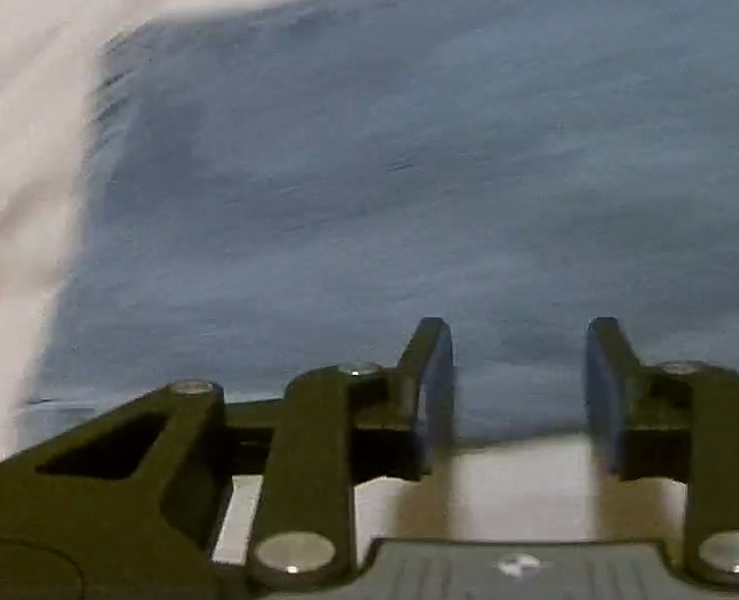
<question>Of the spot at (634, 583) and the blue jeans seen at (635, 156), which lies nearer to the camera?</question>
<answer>That would be the spot at (634, 583).</answer>
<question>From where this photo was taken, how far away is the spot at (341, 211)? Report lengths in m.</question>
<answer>It's roughly 0.198m from the lens.</answer>
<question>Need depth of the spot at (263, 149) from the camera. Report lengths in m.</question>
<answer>Maybe 0.215m.</answer>
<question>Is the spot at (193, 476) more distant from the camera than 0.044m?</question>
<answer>Yep.</answer>
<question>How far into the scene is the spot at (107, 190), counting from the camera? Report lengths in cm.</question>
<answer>It's about 22.2cm away.</answer>
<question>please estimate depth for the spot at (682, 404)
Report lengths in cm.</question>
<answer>That's 9.7cm.</answer>
